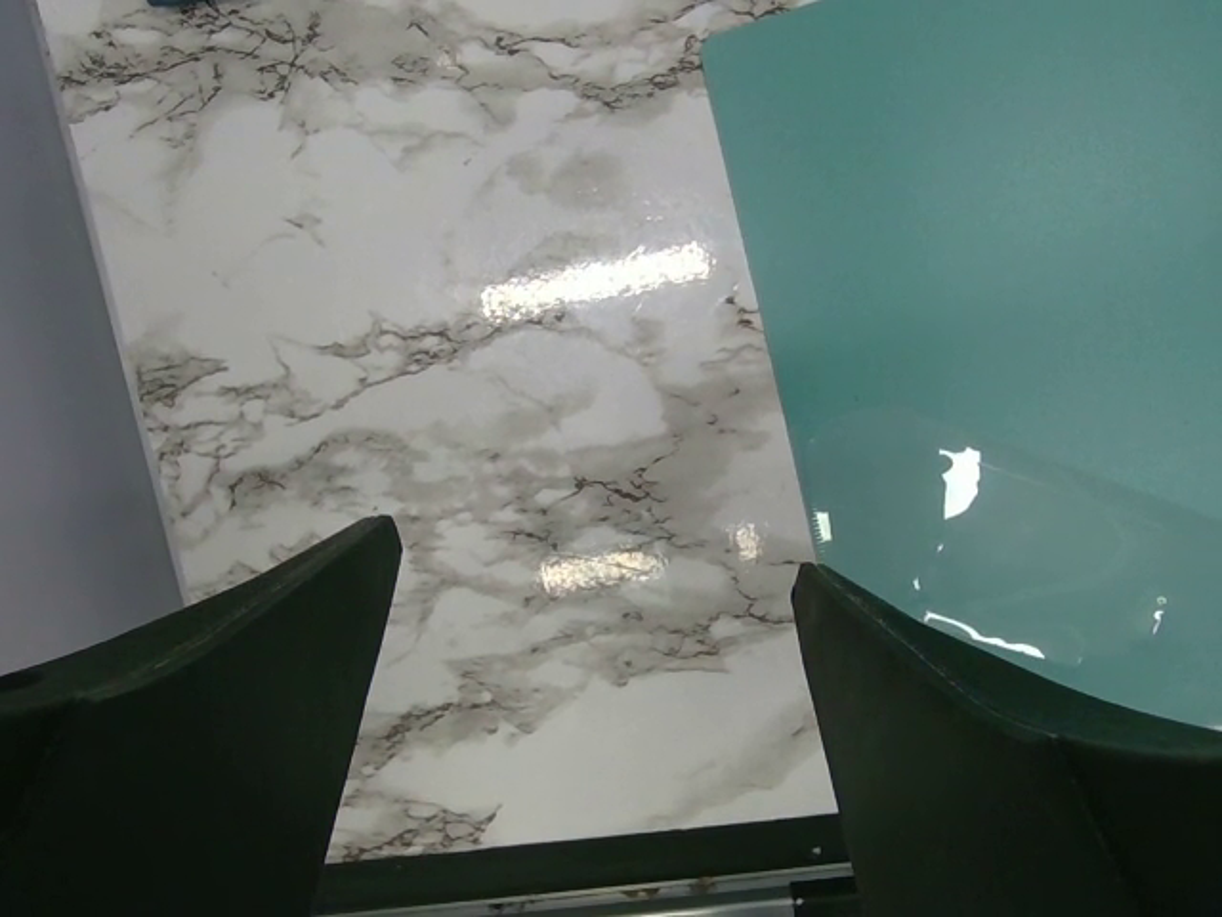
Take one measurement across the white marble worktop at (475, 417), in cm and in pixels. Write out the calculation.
Real size ≈ 26.3 cm
Edge pixels: (147, 432), (778, 405)
Size in pixels = √((778 - 147)² + (432 - 405)²) = 632 px
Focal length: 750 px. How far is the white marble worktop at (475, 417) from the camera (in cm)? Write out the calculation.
Distance = focal length · real size / size in pixels = 750 · 26.3 / 632 = 31.2 cm
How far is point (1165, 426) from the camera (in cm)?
28.3
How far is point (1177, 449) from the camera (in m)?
0.28
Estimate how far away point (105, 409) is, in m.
0.31
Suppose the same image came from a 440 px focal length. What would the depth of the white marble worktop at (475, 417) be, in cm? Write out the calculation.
Distance = focal length · real size / size in pixels = 440 · 26.3 / 632 = 18.3 cm
